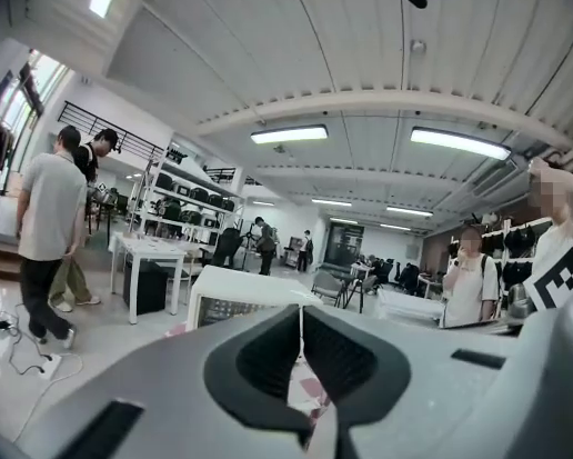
The range from the camera to the surface at x=211, y=218 is 3.1 metres.
From the lens, the surface at x=322, y=175 is about 3.6 metres away.
The surface at x=157, y=276 lies at roughly 1.6 metres from the camera.
